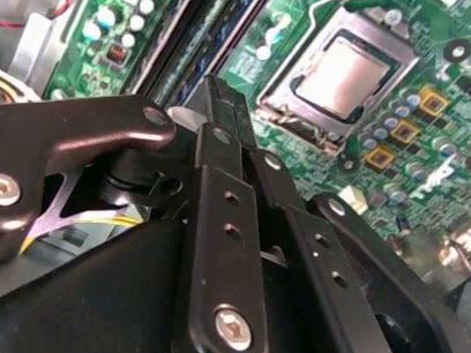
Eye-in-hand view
Judging by the image, how wide do you think the processor socket at (337, 75) is? Tell me briefly.
I'd say 66 mm.
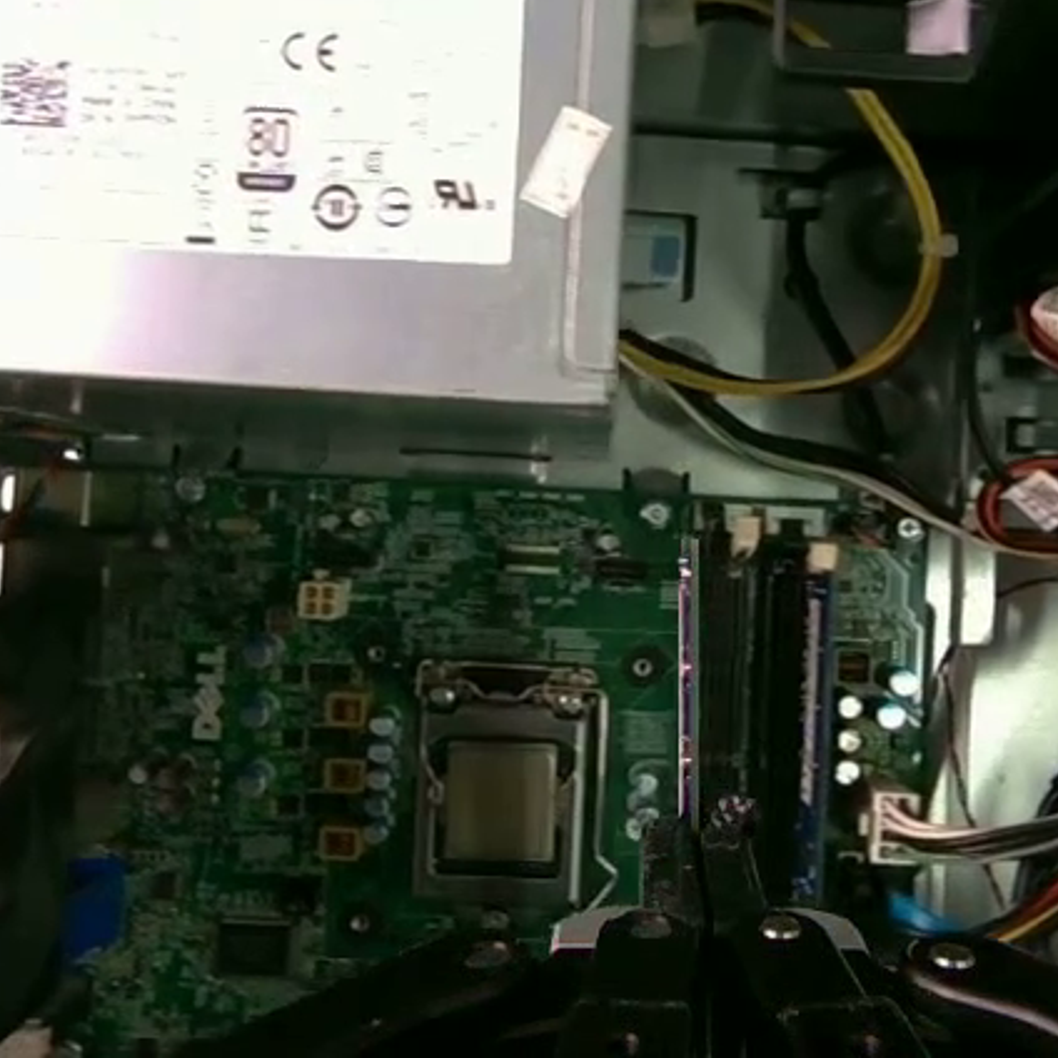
Judging by the image, how wide do you think the CPU socket at (515, 734) is? Tell me briefly.
I'd say 48 mm.
